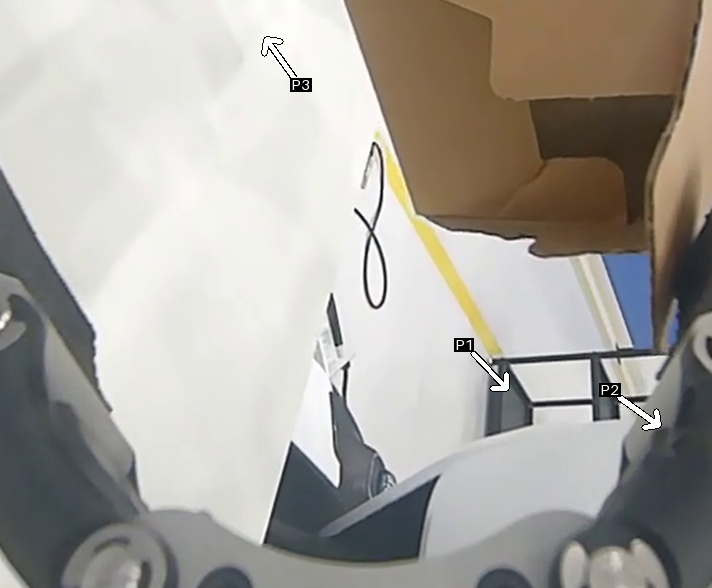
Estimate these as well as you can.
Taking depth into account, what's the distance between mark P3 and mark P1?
Straight line: 91.3 in.
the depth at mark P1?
Estimated at 102.2 in.
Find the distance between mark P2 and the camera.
Somewhere near 3.3 in.
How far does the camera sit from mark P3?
I'd estimate 16.6 in.
